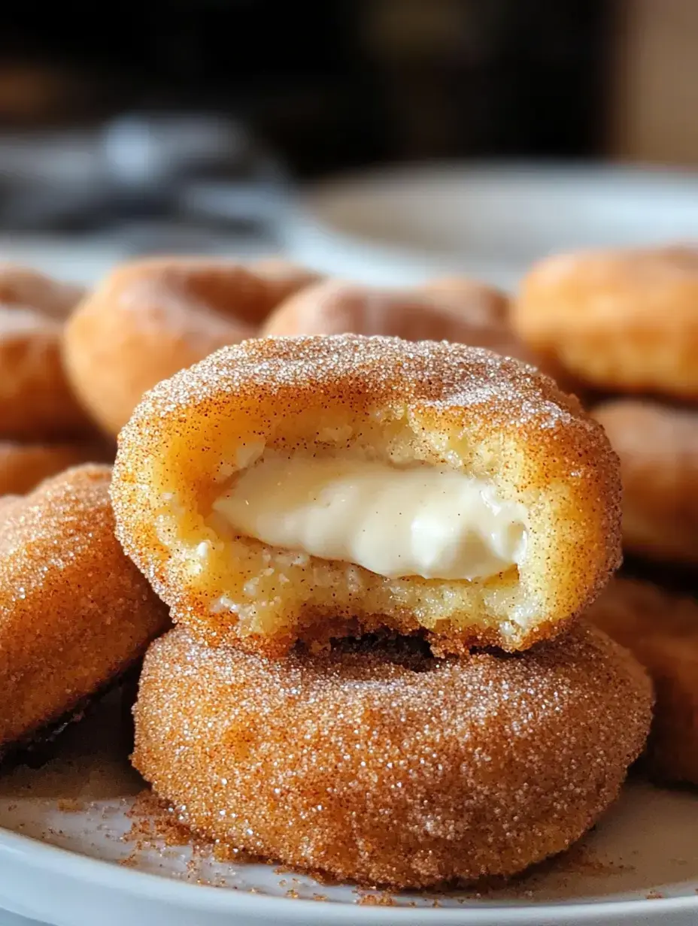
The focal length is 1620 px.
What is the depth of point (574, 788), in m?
0.218
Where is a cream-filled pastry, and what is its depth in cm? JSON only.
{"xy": [368, 494], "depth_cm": 22.8}
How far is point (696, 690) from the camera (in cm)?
25.1
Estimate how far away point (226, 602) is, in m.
0.224
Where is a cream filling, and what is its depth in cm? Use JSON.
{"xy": [377, 515], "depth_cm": 22.7}
